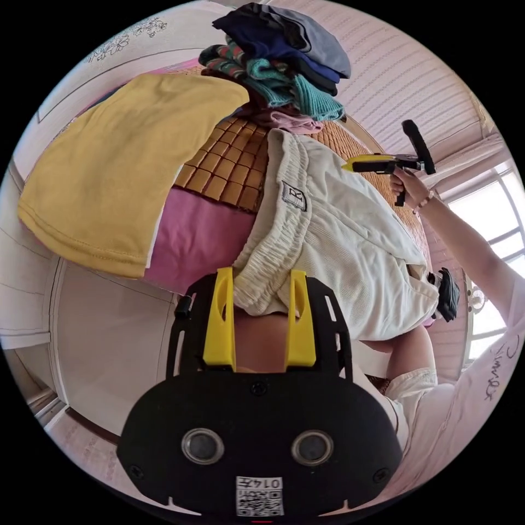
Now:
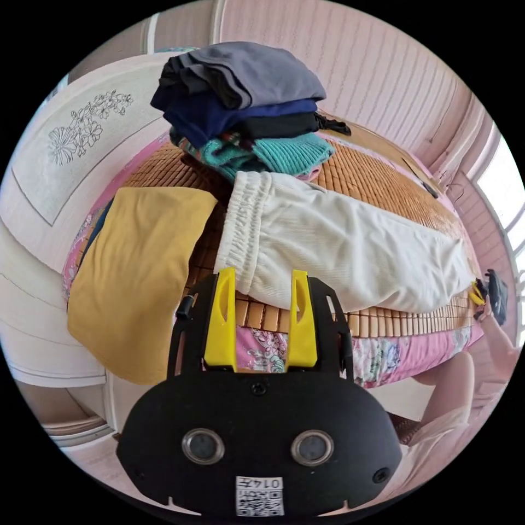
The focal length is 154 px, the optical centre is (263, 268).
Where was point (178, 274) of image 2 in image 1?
[202, 128]
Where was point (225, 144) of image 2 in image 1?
[271, 67]
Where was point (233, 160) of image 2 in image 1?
[270, 80]
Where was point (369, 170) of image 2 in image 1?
[357, 151]
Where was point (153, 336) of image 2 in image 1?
[145, 181]
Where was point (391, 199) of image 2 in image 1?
[371, 178]
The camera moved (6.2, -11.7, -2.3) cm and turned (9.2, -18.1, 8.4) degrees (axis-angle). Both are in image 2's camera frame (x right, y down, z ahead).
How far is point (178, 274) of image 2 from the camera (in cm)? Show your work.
Same point in image 1: (202, 128)
Lens distortion: too large to triangulate
Estimated depth ≈ 16.6 cm
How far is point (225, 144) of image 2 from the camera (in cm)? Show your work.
Same point in image 1: (271, 67)
Lens distortion: too large to triangulate
Estimated depth ≈ 17.3 cm
